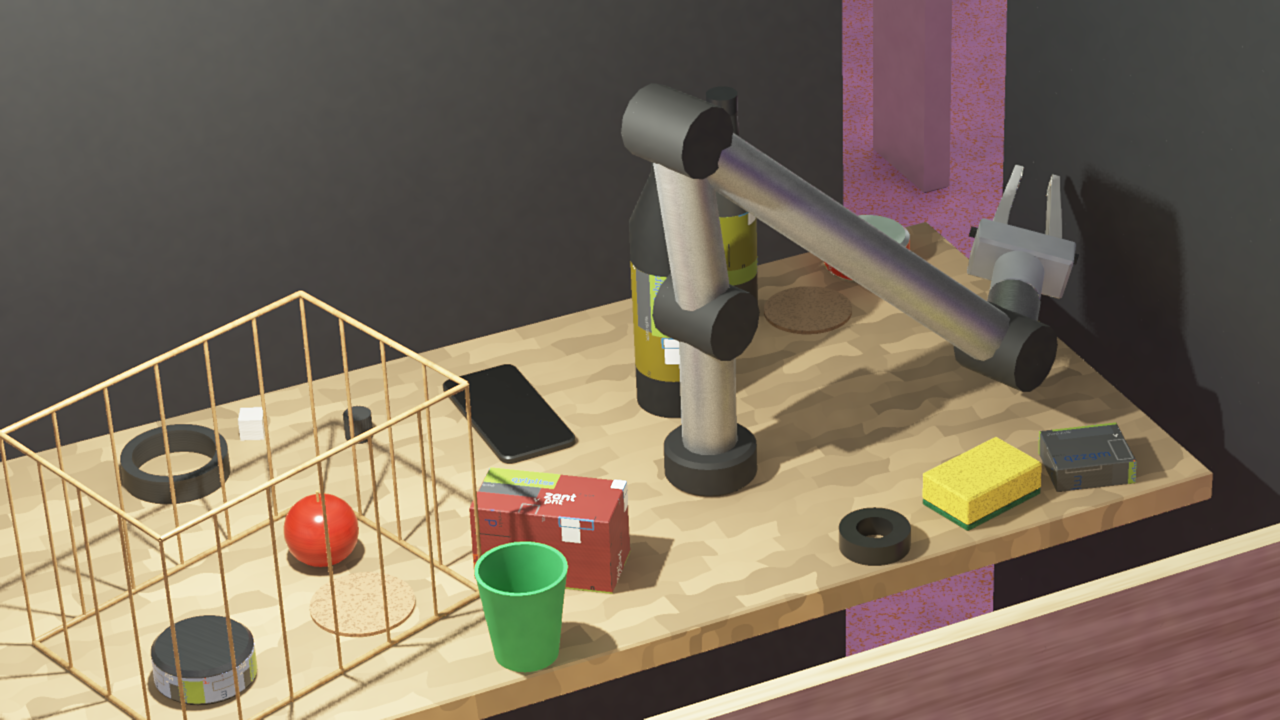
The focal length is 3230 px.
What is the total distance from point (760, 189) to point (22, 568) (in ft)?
2.27

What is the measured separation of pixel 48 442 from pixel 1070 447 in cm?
102.9

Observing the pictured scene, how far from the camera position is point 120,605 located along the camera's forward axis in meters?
2.76

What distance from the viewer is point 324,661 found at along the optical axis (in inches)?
105.47

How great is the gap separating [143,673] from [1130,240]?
1075mm

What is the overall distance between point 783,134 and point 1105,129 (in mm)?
436

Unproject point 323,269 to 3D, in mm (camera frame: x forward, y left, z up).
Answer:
(3253, 318, 91)

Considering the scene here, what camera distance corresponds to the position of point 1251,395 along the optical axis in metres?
2.96

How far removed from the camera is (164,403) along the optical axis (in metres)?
3.25

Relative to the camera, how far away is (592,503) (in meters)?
2.73

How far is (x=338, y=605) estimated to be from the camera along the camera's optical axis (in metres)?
2.74

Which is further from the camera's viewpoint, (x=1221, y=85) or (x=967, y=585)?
(x=967, y=585)

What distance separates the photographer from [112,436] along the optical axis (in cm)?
268.9

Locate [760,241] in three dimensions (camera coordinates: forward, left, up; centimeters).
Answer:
(346.7, -12.9, 12.7)

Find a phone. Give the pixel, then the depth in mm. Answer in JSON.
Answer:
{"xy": [511, 414], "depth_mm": 2983}

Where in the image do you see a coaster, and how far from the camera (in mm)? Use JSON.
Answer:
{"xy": [808, 310], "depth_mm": 3133}

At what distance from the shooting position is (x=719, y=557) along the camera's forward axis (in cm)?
278.7

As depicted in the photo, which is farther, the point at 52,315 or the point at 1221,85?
the point at 52,315

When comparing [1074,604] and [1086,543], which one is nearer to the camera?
[1074,604]
